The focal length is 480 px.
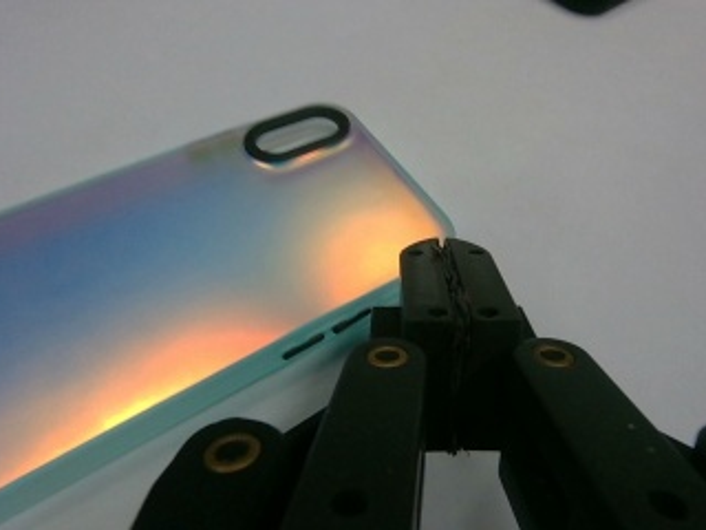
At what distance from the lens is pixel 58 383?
119mm

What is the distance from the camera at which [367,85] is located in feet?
0.583

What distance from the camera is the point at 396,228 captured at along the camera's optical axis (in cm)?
14.0

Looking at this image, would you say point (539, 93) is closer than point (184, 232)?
No

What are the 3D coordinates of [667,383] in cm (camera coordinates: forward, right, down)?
(11.3, 7.9, 3.0)

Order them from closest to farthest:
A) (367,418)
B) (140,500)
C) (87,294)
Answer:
(367,418) → (140,500) → (87,294)

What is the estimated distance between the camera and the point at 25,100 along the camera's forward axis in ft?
0.583

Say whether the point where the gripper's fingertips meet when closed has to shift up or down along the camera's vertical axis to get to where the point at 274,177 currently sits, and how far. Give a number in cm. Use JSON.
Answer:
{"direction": "up", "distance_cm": 3.5}

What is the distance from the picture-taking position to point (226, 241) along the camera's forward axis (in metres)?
0.141

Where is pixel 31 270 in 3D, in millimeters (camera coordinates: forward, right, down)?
(136, -86, 1)

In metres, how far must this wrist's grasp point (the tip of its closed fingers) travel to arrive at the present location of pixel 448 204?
0.044

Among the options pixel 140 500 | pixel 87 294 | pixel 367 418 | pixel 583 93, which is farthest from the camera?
pixel 583 93

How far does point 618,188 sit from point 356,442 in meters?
0.134

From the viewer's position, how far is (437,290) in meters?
0.085

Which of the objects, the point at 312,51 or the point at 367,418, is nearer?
the point at 367,418

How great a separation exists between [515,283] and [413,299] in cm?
5.9

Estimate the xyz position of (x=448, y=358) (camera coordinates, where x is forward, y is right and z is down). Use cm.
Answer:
(7.7, 1.6, 1.5)

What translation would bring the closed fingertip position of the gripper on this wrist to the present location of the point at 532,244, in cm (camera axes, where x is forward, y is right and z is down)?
(2.5, 3.3, -1.4)

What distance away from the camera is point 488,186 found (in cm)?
14.9

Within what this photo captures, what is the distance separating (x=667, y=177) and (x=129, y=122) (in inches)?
7.16

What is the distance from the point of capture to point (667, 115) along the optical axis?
165mm

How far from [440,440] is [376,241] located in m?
0.069

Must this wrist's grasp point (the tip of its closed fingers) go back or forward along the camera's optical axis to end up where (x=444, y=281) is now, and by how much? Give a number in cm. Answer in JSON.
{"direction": "back", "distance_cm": 2.4}

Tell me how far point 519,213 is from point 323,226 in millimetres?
60

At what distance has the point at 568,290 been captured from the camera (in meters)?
0.128

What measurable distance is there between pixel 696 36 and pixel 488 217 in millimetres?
144

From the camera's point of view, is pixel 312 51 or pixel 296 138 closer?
pixel 296 138
